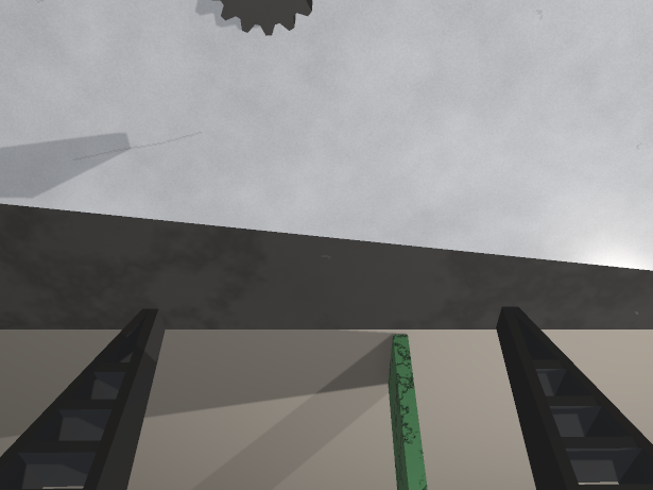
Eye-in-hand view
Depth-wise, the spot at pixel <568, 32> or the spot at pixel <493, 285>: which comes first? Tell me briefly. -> I'd say the spot at pixel <568, 32>.
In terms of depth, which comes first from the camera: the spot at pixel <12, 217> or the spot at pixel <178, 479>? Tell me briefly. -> The spot at pixel <12, 217> is closest.
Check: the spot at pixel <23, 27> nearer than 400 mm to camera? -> Yep
